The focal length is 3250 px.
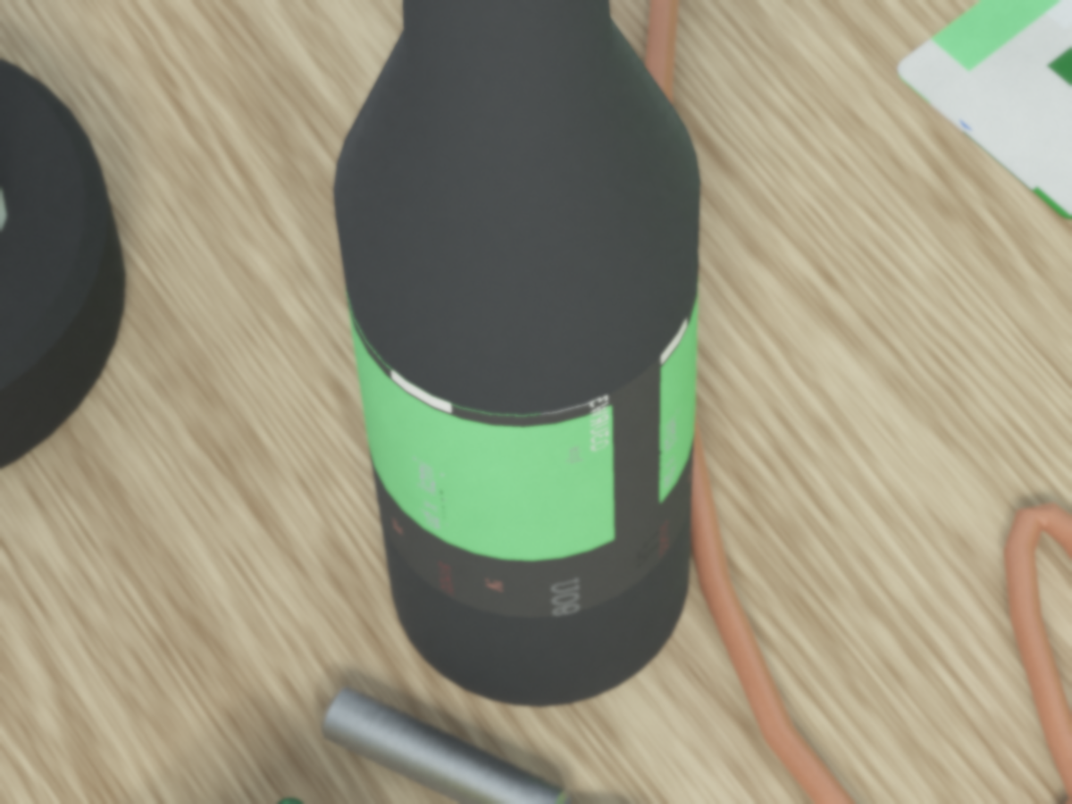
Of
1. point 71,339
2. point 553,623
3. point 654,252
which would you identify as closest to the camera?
point 654,252

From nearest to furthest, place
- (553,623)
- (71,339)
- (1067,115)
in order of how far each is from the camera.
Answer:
(553,623) → (71,339) → (1067,115)

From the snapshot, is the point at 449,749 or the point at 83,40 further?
the point at 83,40

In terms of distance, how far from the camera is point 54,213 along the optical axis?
2.137ft

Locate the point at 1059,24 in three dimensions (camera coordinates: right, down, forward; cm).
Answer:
(11.4, -8.3, 71.0)

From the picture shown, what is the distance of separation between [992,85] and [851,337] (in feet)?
0.232

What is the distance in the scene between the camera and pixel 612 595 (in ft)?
1.964

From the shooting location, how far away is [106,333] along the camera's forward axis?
66.5cm

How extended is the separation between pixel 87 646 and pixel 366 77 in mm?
146

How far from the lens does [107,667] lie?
0.640 meters

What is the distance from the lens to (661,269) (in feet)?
1.696

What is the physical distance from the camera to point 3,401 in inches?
25.17

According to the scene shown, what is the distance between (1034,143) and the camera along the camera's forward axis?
694 millimetres

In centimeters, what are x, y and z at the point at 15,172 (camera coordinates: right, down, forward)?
(-10.5, -4.6, 65.7)

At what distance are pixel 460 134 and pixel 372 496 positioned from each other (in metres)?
0.180

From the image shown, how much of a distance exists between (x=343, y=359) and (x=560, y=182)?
0.610 feet

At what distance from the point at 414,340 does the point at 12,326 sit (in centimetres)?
14.3

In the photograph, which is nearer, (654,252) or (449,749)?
(654,252)

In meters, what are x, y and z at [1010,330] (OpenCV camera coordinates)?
(0.098, -0.015, 0.672)

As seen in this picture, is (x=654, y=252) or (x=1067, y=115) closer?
(x=654, y=252)

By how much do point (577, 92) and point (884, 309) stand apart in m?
0.204

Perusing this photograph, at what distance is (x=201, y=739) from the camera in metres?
0.631

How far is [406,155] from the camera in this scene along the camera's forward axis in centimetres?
49.9
